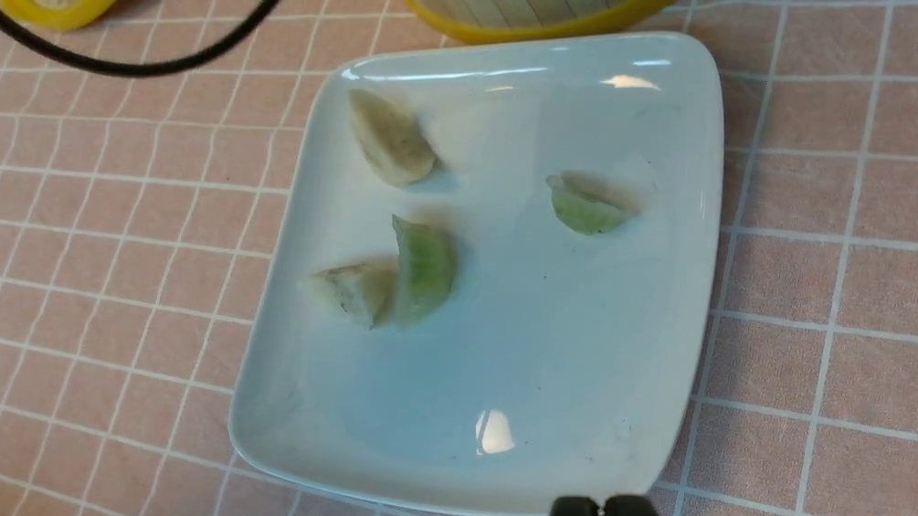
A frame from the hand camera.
Operator: How far should the jaws open to grab the pale green dumpling at (427,261), in inches? A rough figure will do.
Robot: Approx. 1 inch
Operator: Looking at this picture, how long is the pale green dumpling at (427,261), in inches? A rough figure will do.
Robot: Approx. 2 inches
Operator: distance from camera to the plate at (496,409), in inches? A rough figure will do.
Robot: Approx. 15 inches
Operator: What is the distance between the camera and the pale green dumpling at (427,261), in inches? A rough figure will do.
Robot: Approx. 16 inches
Operator: How much is the distance from the plate at (496,409) to the pale green dumpling at (427,261), in inches? A rough figure will do.
Robot: Approx. 3 inches
